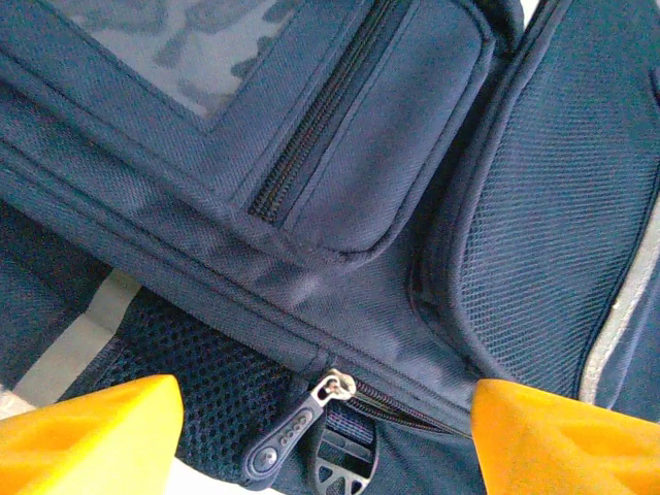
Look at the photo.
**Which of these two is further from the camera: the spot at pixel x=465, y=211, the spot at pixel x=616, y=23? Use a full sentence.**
Of the spot at pixel x=465, y=211 and the spot at pixel x=616, y=23, the more remote from the camera is the spot at pixel x=616, y=23.

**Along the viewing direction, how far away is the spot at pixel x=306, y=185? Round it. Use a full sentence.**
The camera sees the spot at pixel x=306, y=185 at a depth of 12 cm.

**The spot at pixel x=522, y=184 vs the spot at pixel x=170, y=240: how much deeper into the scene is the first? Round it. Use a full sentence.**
Along the optical axis, the spot at pixel x=522, y=184 is offset behind the spot at pixel x=170, y=240 by 4 cm.

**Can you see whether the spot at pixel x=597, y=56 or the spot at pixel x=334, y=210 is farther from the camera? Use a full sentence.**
Out of the spot at pixel x=597, y=56 and the spot at pixel x=334, y=210, the one further from the camera is the spot at pixel x=597, y=56.

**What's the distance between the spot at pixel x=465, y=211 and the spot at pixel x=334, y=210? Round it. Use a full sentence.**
From the spot at pixel x=465, y=211 to the spot at pixel x=334, y=210 it is 5 cm.

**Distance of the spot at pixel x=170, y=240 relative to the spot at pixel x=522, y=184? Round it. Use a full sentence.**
Measured in 3D, the distance from the spot at pixel x=522, y=184 to the spot at pixel x=170, y=240 is 13 cm.

